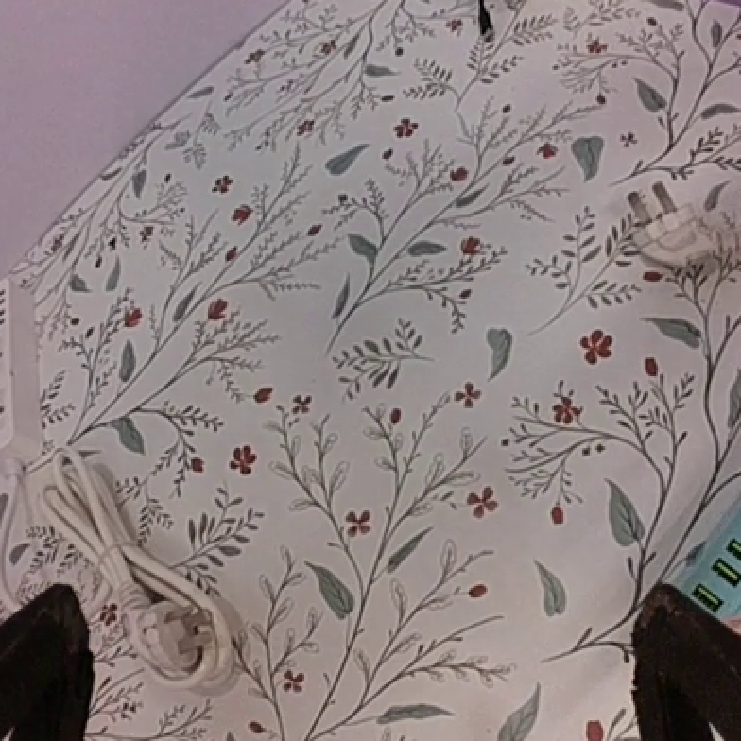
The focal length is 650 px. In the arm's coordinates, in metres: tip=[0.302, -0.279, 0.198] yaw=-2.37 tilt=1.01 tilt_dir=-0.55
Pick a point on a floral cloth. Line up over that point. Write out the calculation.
Floral cloth: at (379, 371)
Spot straight below the gripper: (523, 635)
Offset right in the image ≈ -0.066 m
Offset up in the image ≈ 0.141 m
Image right, in the arm's axes = (cos(yaw), sin(yaw)) = (cos(-2.37), sin(-2.37)) = (-0.717, -0.697)
Image up, in the arm's axes = (-sin(yaw), cos(yaw)) = (0.697, -0.717)
Move = offset right * image right + offset up * image up = -0.066 * (-0.717, -0.697) + 0.141 * (0.697, -0.717) = (0.146, -0.055) m
Goal = tip + move = (0.302, -0.279) + (0.146, -0.055) = (0.448, -0.334) m
Distance to move = sqrt(0.146^2 + (-0.055)^2) = 0.156 m
Lined up before moving (within 0.02 m)? 0.156 >= 0.02, so no
